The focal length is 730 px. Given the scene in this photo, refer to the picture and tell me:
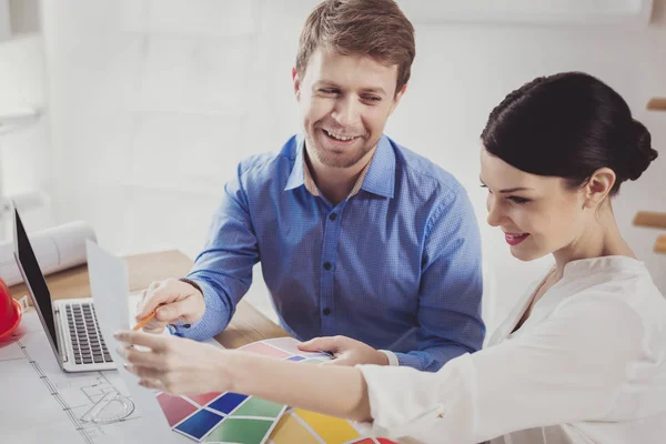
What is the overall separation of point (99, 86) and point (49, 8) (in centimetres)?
35

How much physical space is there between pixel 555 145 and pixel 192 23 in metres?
1.80

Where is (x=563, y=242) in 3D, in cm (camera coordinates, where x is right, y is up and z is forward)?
(35, -3, 112)

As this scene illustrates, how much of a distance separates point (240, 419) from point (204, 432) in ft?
0.20

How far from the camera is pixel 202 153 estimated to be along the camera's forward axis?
266cm

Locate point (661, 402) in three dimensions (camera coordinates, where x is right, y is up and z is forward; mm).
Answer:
(483, -265, 1071)

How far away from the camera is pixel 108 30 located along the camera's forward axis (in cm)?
268

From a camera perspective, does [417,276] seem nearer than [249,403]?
No

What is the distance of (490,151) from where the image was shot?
3.66 ft

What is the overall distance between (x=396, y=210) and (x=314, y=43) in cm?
40

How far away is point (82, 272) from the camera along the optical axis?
1796 mm

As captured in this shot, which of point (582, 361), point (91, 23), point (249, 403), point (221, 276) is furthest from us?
point (91, 23)

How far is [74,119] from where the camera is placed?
281 centimetres

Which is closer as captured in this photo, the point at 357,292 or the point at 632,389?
the point at 632,389

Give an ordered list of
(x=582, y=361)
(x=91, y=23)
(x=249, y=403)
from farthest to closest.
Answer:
1. (x=91, y=23)
2. (x=249, y=403)
3. (x=582, y=361)

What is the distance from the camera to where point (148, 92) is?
2658mm

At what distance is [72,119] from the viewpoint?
111 inches

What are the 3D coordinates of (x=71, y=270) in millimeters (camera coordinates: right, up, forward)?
(-648, -120, 1805)

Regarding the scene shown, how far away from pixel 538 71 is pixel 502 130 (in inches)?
30.3

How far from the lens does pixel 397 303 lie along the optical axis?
5.32ft

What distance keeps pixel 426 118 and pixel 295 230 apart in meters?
0.60

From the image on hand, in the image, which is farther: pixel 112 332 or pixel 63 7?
pixel 63 7

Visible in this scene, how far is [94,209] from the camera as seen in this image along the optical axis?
288 centimetres
